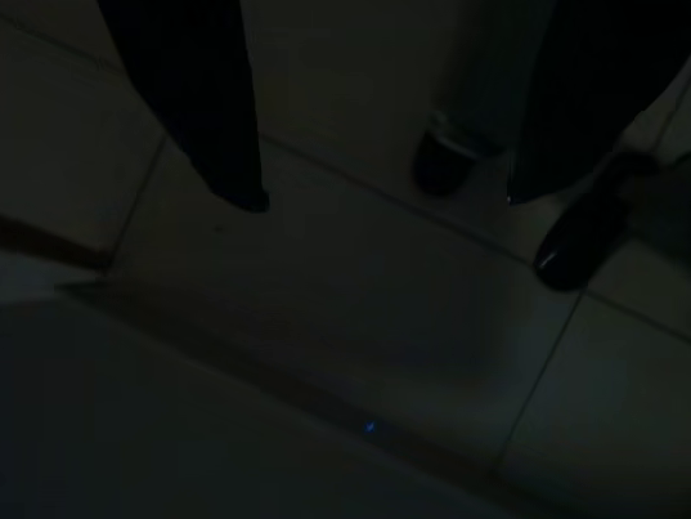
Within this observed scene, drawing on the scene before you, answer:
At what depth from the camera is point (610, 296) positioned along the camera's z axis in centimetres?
60.8

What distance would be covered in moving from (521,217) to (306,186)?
0.265m

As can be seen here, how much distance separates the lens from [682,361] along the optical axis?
601 mm

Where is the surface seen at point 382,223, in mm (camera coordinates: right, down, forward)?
(46, -44, 627)

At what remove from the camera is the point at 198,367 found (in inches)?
20.42

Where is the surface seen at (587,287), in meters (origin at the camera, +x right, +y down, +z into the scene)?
(0.292, 0.034, 0.610)

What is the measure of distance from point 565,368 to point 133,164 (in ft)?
1.966

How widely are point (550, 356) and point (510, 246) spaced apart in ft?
0.466

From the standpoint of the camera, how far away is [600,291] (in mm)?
608

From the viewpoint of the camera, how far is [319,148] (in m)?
0.629

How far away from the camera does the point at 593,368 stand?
614 millimetres

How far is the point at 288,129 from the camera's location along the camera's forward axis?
24.92 inches

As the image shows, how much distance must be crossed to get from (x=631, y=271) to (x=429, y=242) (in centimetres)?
24.3

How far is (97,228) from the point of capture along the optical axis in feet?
2.152

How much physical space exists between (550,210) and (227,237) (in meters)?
0.400

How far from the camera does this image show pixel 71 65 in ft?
2.182

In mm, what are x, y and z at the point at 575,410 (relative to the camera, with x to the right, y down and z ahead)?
(282, 185, 617)

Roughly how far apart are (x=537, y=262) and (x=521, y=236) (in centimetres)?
3.6
